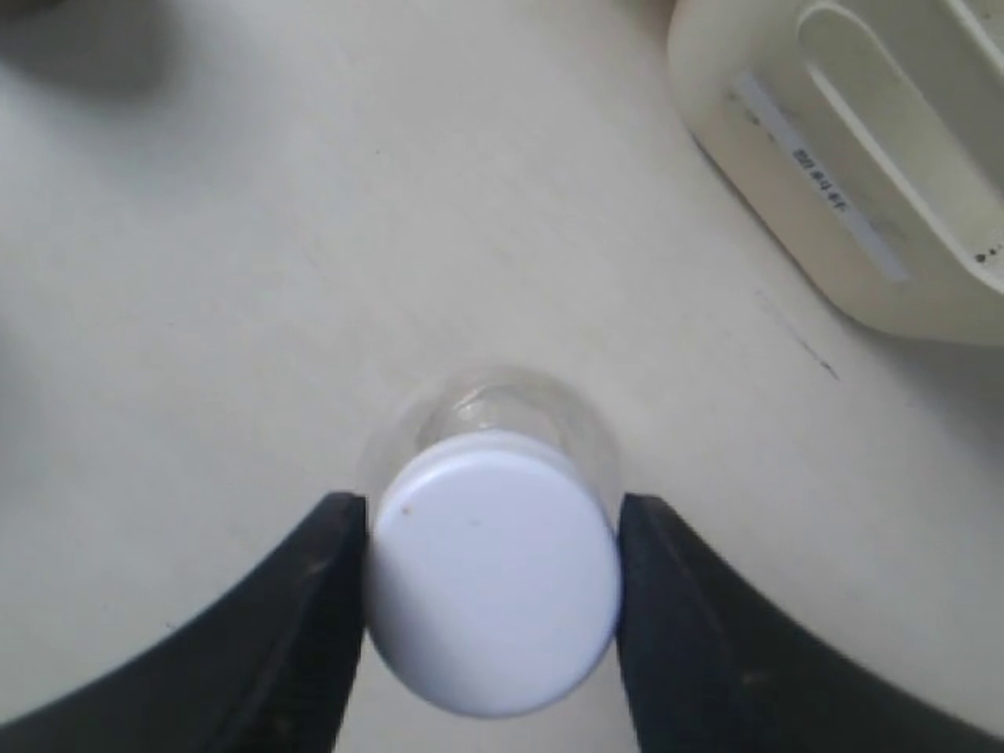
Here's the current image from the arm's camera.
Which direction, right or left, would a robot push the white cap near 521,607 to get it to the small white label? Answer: right
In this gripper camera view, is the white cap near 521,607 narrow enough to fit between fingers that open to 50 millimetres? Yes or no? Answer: Yes
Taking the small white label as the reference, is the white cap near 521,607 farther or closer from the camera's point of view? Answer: closer
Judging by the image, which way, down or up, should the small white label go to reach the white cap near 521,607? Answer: down
